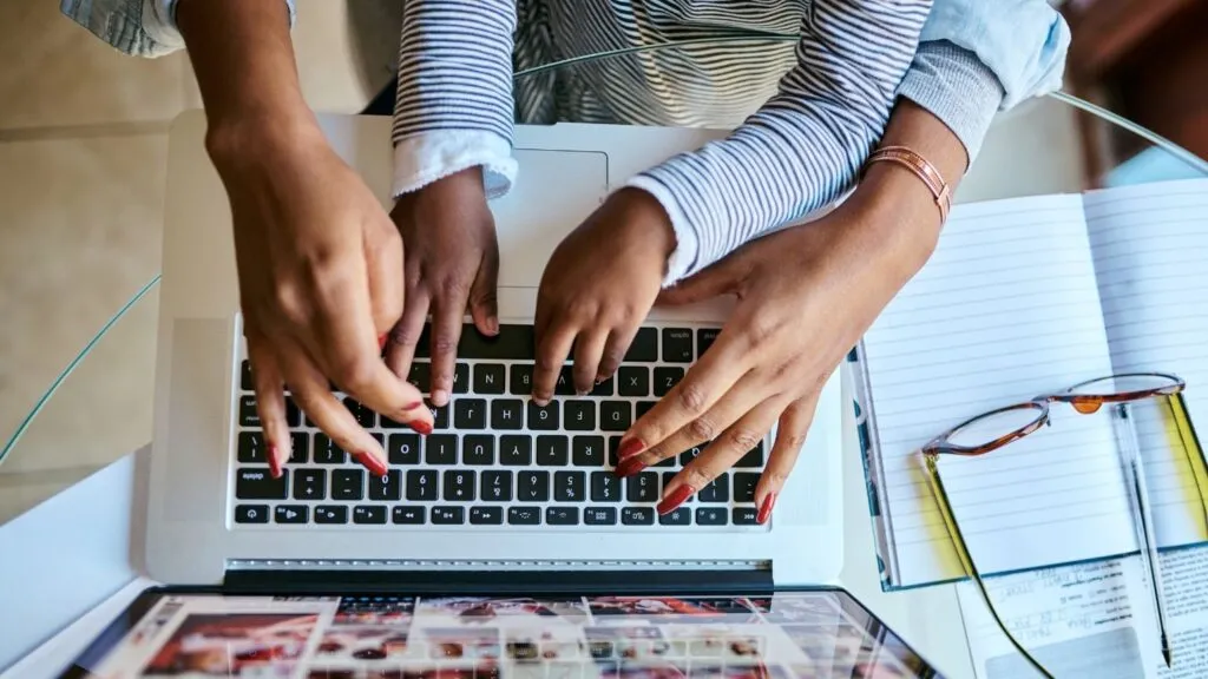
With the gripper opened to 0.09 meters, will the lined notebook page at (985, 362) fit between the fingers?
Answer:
no
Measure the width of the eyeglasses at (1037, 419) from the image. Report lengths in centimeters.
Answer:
roughly 15.1 centimeters
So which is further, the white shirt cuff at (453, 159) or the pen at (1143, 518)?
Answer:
the pen
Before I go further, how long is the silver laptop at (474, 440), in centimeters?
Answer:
roughly 34.3 centimeters
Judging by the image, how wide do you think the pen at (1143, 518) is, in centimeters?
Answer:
roughly 1.1 centimeters
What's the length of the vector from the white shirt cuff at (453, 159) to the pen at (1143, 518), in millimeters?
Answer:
roughly 436 millimeters
